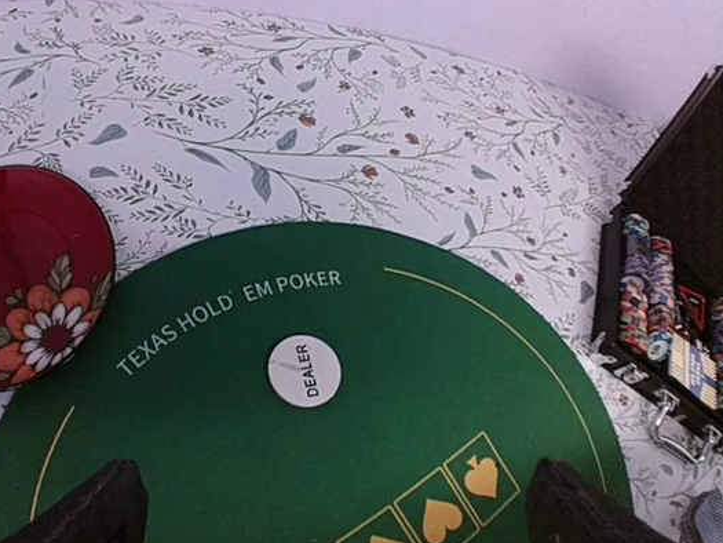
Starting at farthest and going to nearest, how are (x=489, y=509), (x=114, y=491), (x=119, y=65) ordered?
(x=119, y=65)
(x=489, y=509)
(x=114, y=491)

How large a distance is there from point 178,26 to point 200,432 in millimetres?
386

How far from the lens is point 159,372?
256 mm

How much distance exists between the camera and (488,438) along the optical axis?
318 millimetres

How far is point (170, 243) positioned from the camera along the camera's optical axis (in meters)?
0.299

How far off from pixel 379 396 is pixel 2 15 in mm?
511

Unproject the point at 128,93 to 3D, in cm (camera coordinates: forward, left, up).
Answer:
(34.4, 19.7, 15.1)

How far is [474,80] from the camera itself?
1.799 ft

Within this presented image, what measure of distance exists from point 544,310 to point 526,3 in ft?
1.292

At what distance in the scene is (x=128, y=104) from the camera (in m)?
0.339

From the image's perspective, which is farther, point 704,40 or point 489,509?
point 704,40

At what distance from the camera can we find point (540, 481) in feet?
0.303

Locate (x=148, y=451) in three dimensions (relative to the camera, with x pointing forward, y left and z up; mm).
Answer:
(233, 119, -103)

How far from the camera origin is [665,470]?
1.217ft

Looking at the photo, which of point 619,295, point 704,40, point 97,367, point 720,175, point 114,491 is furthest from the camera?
point 704,40

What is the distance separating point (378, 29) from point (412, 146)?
193 millimetres

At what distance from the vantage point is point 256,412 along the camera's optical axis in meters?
0.268

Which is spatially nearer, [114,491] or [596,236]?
[114,491]

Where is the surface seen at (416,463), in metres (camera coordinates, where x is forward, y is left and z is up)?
(0.289, -0.037, -0.126)

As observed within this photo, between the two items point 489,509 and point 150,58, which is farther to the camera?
point 150,58

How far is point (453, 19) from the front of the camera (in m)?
0.521

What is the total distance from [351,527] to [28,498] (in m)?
0.189

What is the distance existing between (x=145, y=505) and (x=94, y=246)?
216mm
